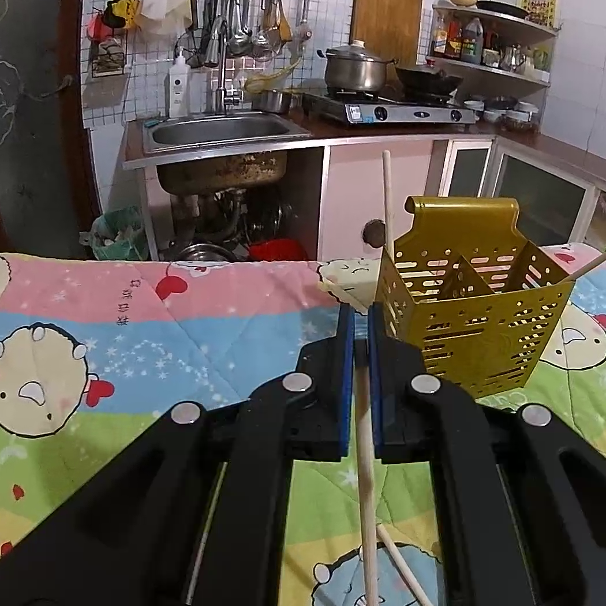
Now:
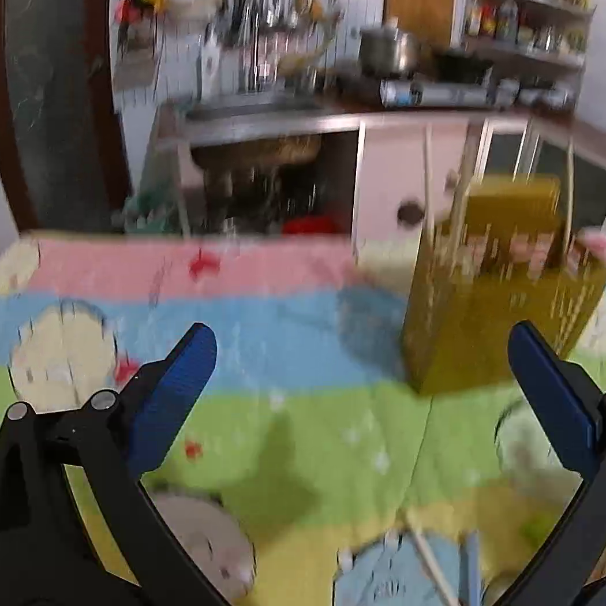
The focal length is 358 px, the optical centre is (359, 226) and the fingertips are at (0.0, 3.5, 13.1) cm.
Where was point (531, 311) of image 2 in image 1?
[494, 327]
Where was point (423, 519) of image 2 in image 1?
[396, 533]
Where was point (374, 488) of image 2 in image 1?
[346, 504]
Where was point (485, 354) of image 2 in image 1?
[448, 369]
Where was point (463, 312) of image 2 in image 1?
[425, 330]
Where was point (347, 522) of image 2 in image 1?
[321, 537]
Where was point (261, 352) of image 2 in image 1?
[229, 373]
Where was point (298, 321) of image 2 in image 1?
[265, 342]
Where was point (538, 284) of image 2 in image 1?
[498, 300]
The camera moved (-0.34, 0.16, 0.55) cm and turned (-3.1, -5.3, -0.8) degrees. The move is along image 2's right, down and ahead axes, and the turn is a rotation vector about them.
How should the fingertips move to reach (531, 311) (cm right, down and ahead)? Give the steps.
In image 1: (494, 327)
Lens distortion: too large to triangulate
Depth by eye ≈ 23.2 cm
Right of the camera ≈ 12.4 cm
Down from the camera ≈ 6.2 cm
From the fingertips = (right, down, depth) − fingertips = (12.4, 6.2, 23.2) − (0.0, 3.5, 13.1) = (12.4, 2.7, 10.1) cm
Between the fingers? no
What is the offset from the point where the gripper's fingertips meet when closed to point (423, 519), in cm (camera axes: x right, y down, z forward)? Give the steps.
In image 1: (396, 533)
Lens distortion: too large to triangulate
Depth by eye ≈ 17.8 cm
Right of the camera ≈ 4.3 cm
Down from the camera ≈ 19.8 cm
From the fingertips = (right, down, depth) − fingertips = (4.3, 19.8, 17.8) − (0.0, 3.5, 13.1) = (4.3, 16.3, 4.7) cm
Between the fingers? no
